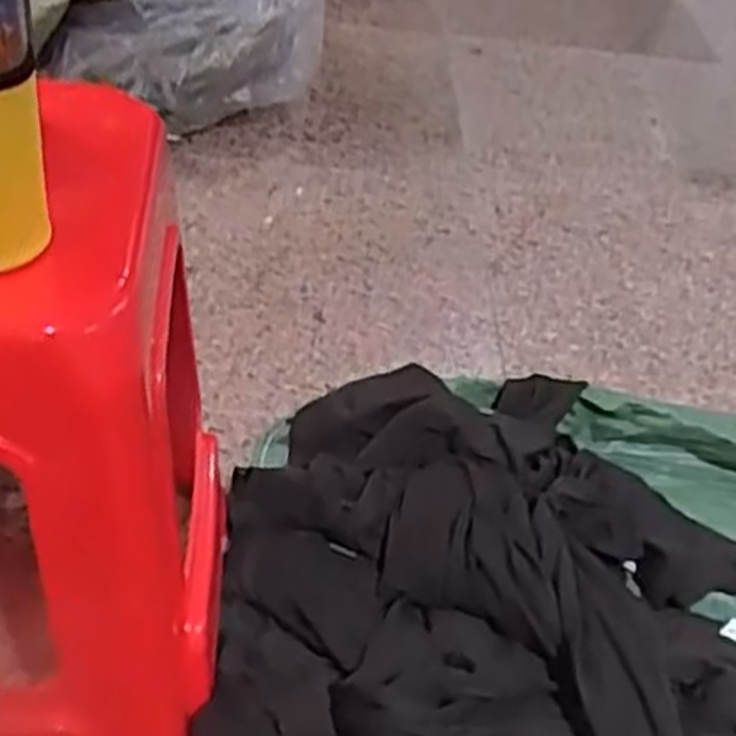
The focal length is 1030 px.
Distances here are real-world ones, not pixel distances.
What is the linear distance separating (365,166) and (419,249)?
184mm

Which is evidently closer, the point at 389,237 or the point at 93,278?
the point at 93,278

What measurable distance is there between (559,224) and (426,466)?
0.584 meters

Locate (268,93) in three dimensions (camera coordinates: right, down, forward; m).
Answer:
(-0.149, -0.408, 1.528)

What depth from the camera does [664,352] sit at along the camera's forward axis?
1373 mm

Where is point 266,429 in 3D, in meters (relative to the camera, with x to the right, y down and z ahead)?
(-0.113, 0.069, 1.146)

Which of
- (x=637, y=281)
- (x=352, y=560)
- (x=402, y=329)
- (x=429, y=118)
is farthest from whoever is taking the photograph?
(x=429, y=118)

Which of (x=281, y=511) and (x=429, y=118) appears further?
(x=429, y=118)

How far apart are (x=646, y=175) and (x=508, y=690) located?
1.023m

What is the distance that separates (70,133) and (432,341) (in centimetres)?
71.8

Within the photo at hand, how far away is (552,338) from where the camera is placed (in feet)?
4.441

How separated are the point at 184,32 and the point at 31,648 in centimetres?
81.8

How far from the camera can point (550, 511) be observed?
1.035 m

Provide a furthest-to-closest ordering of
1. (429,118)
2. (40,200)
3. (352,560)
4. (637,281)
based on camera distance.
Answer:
(429,118), (637,281), (352,560), (40,200)

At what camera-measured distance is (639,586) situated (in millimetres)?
1052

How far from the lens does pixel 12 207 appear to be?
559 mm

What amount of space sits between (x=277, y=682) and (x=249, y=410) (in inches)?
15.27

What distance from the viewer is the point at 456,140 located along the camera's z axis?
1.593 m

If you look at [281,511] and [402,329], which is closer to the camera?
[281,511]

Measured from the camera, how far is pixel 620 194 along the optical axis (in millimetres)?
1632

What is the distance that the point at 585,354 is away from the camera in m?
1.359

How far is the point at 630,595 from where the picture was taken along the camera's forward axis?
1031 mm

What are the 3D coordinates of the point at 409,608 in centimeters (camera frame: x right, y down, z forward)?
(3.9, 22.7, 96.7)
